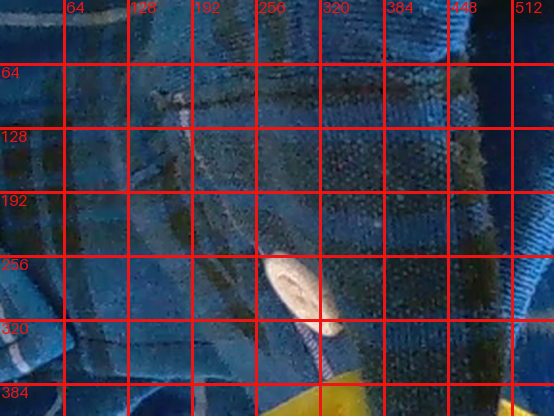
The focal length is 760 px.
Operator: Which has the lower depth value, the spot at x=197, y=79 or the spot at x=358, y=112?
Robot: the spot at x=358, y=112
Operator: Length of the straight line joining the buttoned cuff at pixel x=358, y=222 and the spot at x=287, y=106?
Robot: 1.3 centimeters
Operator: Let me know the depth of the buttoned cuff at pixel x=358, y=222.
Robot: 7.0 centimeters
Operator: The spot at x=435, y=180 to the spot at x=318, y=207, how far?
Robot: 1.3 centimeters
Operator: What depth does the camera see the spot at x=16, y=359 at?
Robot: 19.0 centimeters
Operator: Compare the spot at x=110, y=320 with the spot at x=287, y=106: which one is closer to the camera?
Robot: the spot at x=287, y=106
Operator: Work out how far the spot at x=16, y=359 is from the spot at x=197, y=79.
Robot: 11.9 centimeters
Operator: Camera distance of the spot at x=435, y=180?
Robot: 6.5 centimeters
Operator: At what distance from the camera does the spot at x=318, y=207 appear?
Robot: 7.4 centimeters
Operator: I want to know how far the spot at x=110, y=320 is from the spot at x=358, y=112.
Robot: 12.5 centimeters
